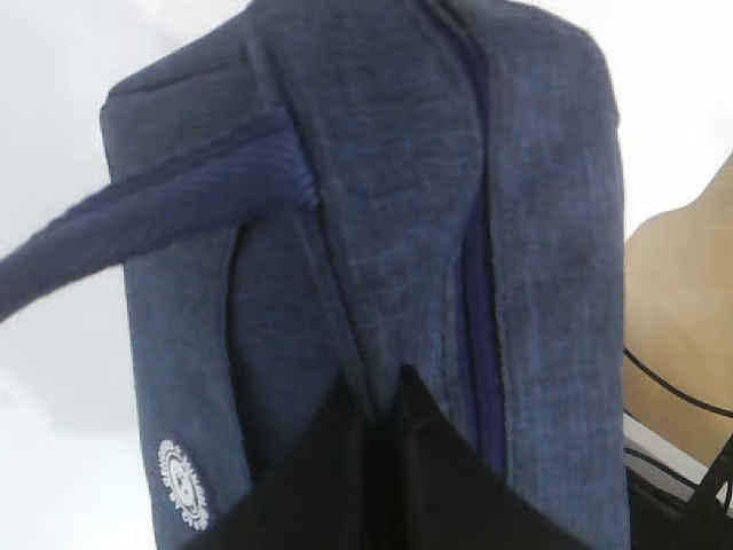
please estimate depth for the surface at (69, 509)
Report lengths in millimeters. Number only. 374
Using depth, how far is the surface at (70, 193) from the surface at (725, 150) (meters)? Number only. 0.539
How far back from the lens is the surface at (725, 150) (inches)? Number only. 19.8
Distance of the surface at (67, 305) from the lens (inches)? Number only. 15.4
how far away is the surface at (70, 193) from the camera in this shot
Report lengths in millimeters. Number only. 402
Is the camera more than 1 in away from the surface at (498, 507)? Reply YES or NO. YES
